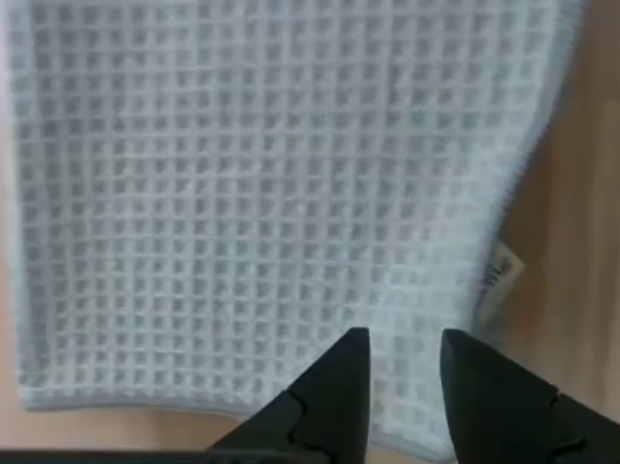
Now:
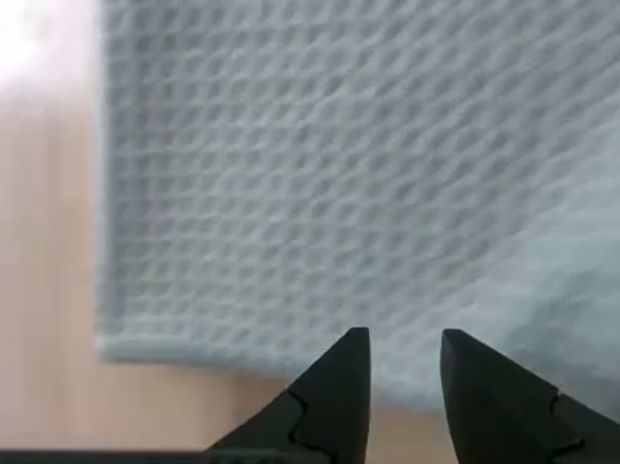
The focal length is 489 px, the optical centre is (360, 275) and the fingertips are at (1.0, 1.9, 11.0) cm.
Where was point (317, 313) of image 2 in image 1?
[223, 353]
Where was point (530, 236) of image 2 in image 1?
[387, 285]
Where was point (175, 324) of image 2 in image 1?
[96, 371]
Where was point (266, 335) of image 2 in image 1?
[180, 375]
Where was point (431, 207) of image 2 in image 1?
[309, 264]
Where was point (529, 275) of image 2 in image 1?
[387, 316]
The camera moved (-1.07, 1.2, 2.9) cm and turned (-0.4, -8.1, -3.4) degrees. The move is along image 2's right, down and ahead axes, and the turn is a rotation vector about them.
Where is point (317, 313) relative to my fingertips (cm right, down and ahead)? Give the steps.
In image 1: (223, 353)
Lens distortion: small
With the camera's turn undone = (223, 353) rotated by (0.4, 8.1, 3.4) degrees = (291, 341)
Parallax in y = 341 - 313 = 28 px
Pixels from centre = 341 - 275 = 66 px
Depth = (focal length × move down - pixels from centre × move ahead) / parallax = (489 × 1.2 - 66 × 2.9) / 28 = (586.8 - 191.4) / 28 = 395.4 / 28 = 14.1 cm
Right of the camera = (x - centre x) × depth / focal length = (317 - 360) × 14.1 / 489 = -1.2 cm
Down from the camera = (y - centre y) × depth / focal length = (313 - 275) × 14.1 / 489 = 1.1 cm
From the fingertips = (right, down, depth) - fingertips = (-1.2, 1.1, 14.1) - (1.0, 1.9, 11.0) = (-2.2, -0.8, 3.1) cm
Is that point where the fingertips would close? no
